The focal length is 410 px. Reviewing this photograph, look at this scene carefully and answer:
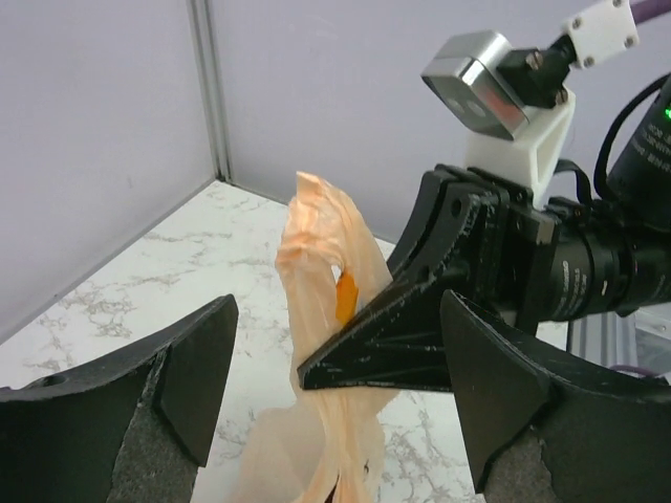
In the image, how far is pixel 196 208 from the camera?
78.3cm

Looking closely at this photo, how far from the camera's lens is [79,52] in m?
0.534

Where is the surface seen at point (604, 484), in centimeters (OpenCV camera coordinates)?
(4.0, 3.5, 6.1)

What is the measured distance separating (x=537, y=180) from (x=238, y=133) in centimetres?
73.9

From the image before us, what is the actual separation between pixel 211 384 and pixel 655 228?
0.205 metres

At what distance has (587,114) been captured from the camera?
21.01 inches

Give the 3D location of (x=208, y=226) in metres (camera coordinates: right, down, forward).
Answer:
(-0.243, -0.048, 0.747)

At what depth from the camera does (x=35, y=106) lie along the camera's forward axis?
50.8 cm

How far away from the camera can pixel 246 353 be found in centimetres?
56.4

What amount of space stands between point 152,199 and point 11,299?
26.7 cm

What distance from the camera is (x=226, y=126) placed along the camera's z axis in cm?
82.0

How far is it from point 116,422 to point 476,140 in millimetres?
183

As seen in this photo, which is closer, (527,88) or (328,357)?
(527,88)

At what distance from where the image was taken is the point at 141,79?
63.2 cm

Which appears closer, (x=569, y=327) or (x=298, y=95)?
(x=569, y=327)

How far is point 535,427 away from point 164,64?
2.457 ft

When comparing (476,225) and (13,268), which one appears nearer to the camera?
(476,225)

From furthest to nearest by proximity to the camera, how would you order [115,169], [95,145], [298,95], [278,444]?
[298,95] → [115,169] → [95,145] → [278,444]

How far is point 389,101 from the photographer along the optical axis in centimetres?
64.4

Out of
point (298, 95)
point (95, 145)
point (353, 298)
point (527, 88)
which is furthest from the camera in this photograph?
point (298, 95)

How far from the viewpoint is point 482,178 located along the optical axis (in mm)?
197

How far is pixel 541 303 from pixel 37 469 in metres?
0.176

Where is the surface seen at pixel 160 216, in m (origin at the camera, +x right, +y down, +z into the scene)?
(-0.334, -0.068, 0.757)
